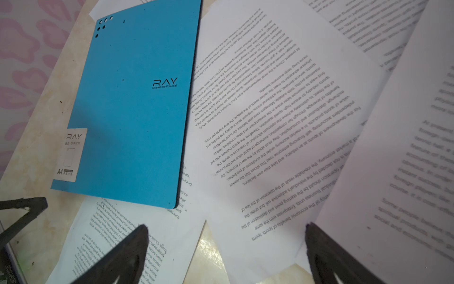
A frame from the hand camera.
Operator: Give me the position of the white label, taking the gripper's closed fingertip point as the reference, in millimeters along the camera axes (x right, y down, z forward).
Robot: (-264, -21, 174)
